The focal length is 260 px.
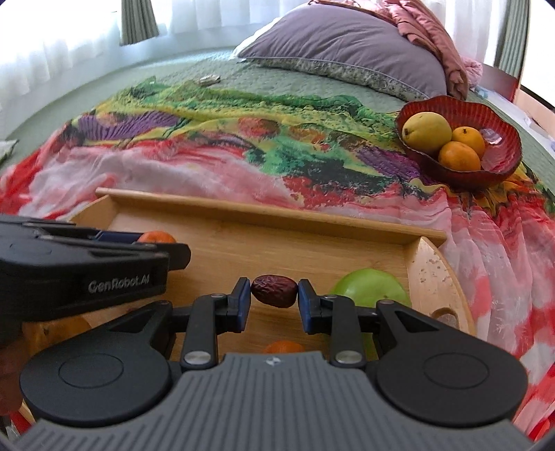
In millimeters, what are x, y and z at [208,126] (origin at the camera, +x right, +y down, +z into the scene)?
(-99, -139, 355)

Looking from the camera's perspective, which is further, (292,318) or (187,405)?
(292,318)

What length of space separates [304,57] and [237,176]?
1.863 feet

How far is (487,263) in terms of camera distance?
190 mm

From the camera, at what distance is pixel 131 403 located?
1.44 inches

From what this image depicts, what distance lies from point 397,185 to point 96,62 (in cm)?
159.4

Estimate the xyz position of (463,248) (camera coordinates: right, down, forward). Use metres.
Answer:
(0.179, 0.026, 0.199)

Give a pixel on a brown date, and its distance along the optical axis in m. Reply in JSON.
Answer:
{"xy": [274, 290], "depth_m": 0.132}

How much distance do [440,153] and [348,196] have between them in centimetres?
17.1

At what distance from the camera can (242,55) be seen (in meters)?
0.734

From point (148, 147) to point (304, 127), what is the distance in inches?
8.64

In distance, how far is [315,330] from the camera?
9.4 centimetres

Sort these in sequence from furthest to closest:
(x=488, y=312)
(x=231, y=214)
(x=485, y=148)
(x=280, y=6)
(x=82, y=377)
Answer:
(x=280, y=6) → (x=485, y=148) → (x=231, y=214) → (x=488, y=312) → (x=82, y=377)

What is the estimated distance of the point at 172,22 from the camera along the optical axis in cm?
113.4

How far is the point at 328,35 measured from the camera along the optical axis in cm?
59.8

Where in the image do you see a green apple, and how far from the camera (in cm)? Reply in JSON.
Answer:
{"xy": [371, 288], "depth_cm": 13.0}

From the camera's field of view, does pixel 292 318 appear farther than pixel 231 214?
No

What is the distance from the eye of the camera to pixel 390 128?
371mm

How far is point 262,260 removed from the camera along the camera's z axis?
8.07 inches
